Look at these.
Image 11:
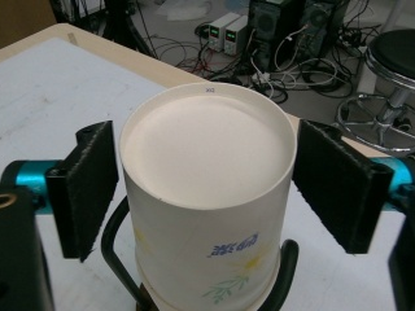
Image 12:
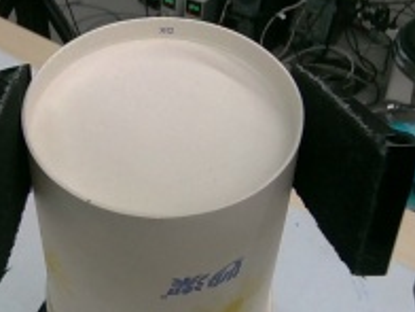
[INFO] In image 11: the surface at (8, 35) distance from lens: 1.546m
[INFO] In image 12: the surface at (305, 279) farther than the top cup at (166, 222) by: 0.273m
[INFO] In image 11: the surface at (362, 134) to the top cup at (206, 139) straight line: 1.333m
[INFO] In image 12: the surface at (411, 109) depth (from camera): 1.393m
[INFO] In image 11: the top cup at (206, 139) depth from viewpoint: 0.099m
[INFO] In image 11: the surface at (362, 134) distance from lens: 1.256m
